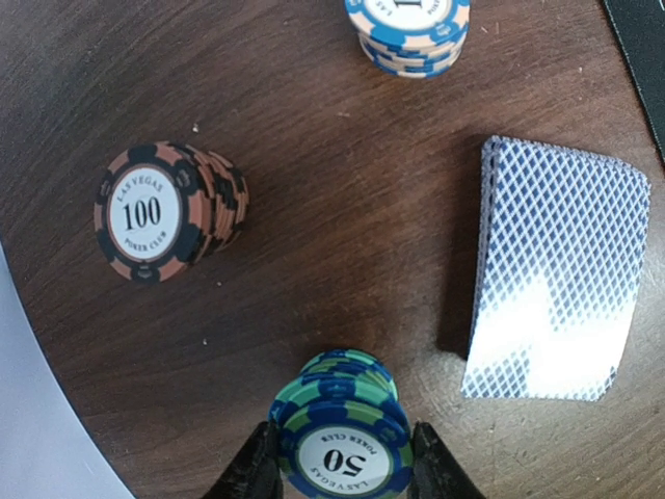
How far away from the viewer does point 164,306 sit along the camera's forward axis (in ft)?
0.439

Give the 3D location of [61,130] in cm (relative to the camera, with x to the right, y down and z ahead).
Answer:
(-14.1, -6.5, 13.0)

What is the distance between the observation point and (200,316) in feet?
0.436

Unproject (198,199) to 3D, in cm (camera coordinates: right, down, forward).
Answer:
(-3.7, -1.6, 8.6)

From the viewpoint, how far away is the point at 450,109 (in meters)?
0.116

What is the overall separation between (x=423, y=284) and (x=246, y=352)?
2.90 inches

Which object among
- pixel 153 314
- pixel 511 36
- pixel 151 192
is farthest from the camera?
pixel 153 314

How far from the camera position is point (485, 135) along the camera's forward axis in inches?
4.56

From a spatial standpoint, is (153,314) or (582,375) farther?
(153,314)

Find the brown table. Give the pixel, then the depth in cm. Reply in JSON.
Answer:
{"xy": [343, 208], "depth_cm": 12.3}

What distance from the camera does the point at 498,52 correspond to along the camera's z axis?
0.365 feet

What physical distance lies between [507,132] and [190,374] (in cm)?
16.2

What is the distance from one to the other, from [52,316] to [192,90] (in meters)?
0.138

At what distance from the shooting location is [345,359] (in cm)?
12.0

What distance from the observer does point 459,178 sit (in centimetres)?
11.9

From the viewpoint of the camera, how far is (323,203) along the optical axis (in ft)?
0.406

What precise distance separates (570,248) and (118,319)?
0.185 m
